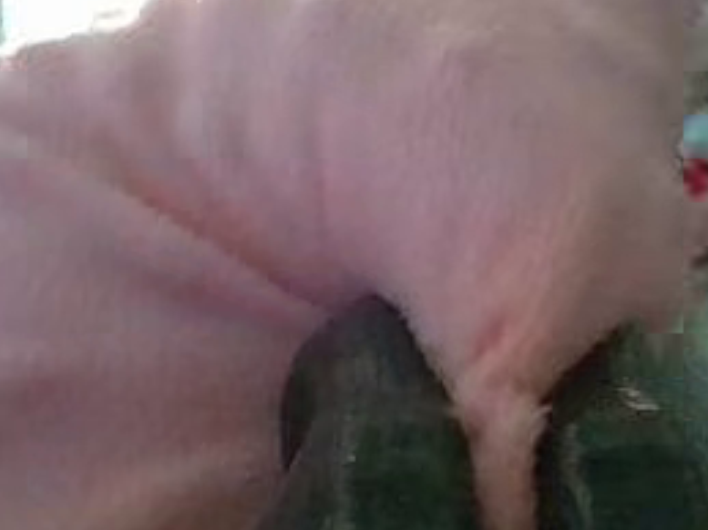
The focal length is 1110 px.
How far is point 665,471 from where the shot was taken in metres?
0.067

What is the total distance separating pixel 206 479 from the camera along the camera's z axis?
0.332ft

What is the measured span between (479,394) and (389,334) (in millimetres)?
11

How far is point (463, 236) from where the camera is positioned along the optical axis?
0.284 feet

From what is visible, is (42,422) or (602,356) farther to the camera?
(42,422)

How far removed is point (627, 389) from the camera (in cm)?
7.4

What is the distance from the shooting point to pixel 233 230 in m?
0.114

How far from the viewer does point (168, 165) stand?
0.122 metres

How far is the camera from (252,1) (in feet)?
0.418

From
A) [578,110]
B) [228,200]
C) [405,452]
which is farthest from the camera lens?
[228,200]

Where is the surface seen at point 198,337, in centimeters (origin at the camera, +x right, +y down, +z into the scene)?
(-1.5, 0.7, 11.0)

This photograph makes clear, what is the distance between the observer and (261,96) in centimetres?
11.5

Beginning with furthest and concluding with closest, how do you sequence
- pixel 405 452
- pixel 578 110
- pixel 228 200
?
pixel 228 200 > pixel 578 110 > pixel 405 452

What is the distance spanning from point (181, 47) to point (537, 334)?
0.225ft

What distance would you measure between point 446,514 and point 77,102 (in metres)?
0.086

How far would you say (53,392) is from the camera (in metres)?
0.107

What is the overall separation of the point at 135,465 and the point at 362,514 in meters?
0.043

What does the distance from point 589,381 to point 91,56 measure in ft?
0.279

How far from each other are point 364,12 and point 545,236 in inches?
1.57

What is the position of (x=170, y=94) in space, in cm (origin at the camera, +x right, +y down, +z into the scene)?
(-2.1, -1.9, 12.6)

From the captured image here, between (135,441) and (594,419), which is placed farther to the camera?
(135,441)

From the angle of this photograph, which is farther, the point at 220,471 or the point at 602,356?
the point at 220,471

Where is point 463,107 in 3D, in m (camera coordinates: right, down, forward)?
(0.009, -0.013, 0.093)
